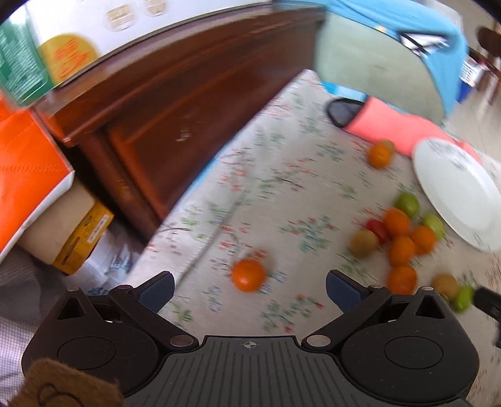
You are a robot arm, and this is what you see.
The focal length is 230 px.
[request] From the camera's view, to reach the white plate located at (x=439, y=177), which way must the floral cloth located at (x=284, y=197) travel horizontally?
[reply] right
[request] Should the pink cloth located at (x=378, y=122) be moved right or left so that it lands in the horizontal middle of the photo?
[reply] left
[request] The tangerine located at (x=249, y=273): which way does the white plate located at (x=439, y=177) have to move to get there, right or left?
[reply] left
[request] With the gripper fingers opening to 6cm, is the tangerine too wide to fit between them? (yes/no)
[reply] no
